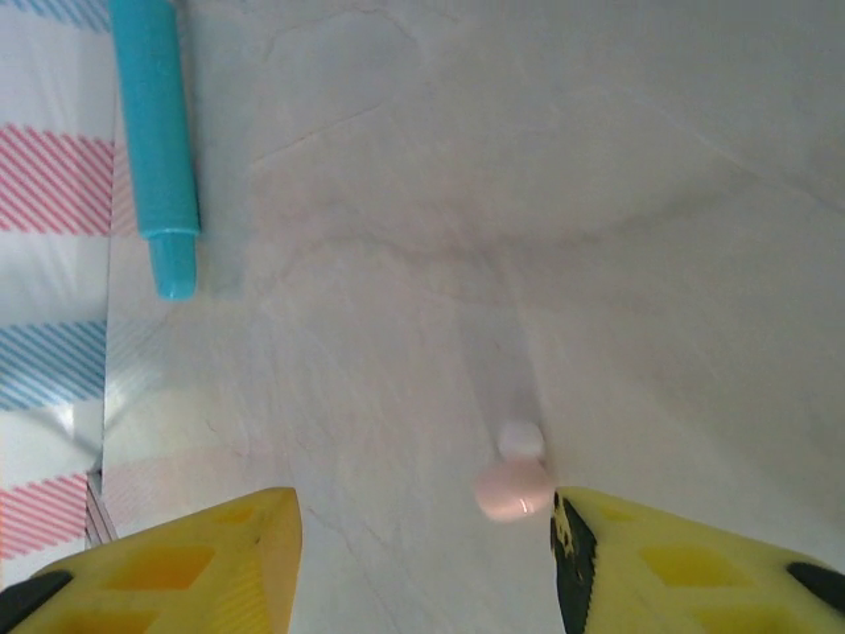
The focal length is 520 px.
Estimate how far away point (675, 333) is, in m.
0.11
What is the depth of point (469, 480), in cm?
15.8
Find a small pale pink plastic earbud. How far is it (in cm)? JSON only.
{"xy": [515, 489], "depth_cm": 13.2}
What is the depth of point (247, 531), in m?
0.07
